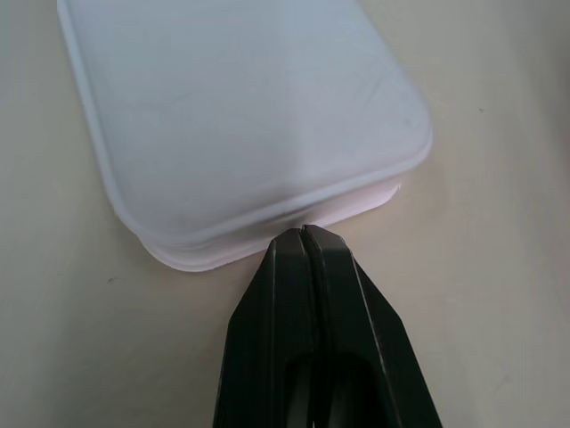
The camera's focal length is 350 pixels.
Give me the depth of the spot at <165, 111>. (in centimeters) Use a full sentence. The depth of the spot at <165, 111> is 9.4 centimeters.
Tell me the distance from the viewpoint to the spot at <144, 99>. (in centimeters) Use a full sentence. The spot at <144, 99> appears at a camera distance of 9.5 centimeters.
If you stretched a string from the spot at <138, 133> straight to the spot at <300, 178>, how long would it be, in centimeters? Use a full sentence. Between the spot at <138, 133> and the spot at <300, 178>, the distance is 4.4 centimeters.
Report the depth value at the spot at <362, 97>. (in centimeters) Use a full sentence. The distance from the camera to the spot at <362, 97> is 10.1 centimeters.
